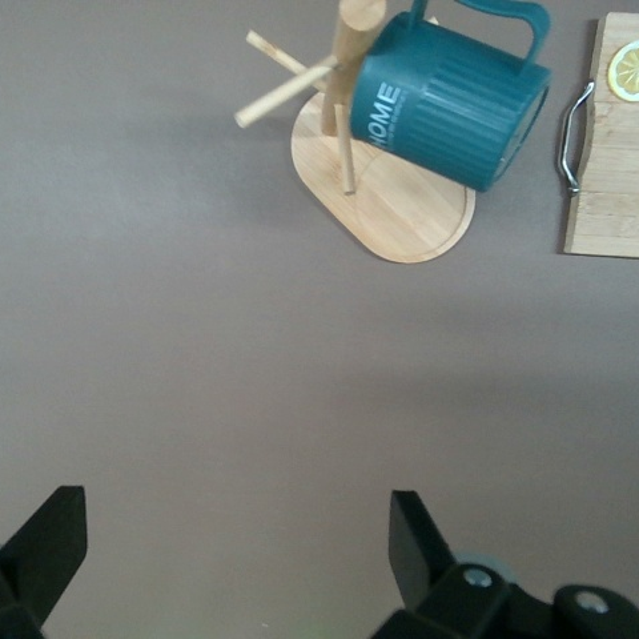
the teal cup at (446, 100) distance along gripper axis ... 5.9 in
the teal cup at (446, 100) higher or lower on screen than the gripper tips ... Higher
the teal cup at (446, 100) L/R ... Right
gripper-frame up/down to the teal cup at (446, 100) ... 7.1 in up
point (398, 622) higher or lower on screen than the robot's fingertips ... Lower
